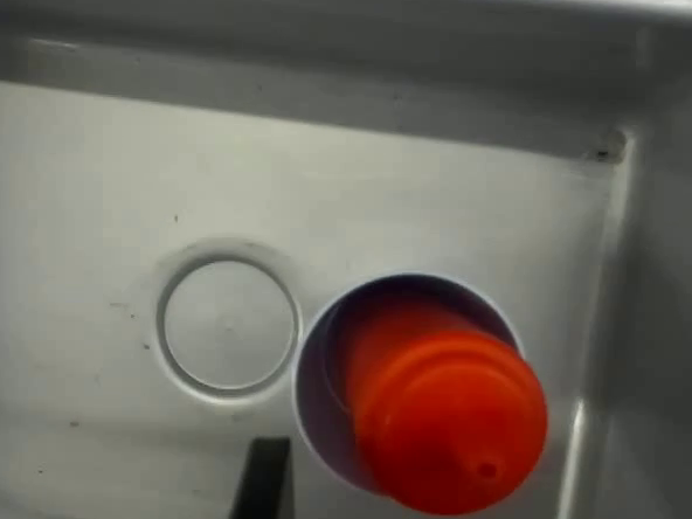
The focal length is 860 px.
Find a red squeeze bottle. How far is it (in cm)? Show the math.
Location: (443, 395)
Edges: (352, 422), (534, 375)
Apparent size = sqrt((534 - 352)^2 + (422 - 375)^2) = 188 px
Real size ≈ 3.3 cm
Depth = focal length * real size / apparent size = 860 * 3.3 / 188 = 15.1 cm
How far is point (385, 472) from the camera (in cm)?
15.0
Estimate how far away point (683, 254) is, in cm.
20.2
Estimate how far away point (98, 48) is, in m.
0.232
